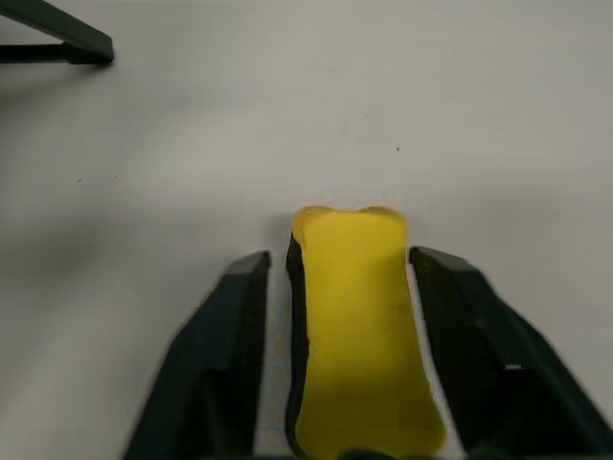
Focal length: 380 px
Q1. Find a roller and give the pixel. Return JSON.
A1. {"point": null}

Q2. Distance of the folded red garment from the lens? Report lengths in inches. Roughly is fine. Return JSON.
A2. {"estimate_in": null}

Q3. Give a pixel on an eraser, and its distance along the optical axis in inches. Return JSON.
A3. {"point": [355, 326], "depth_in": 4}

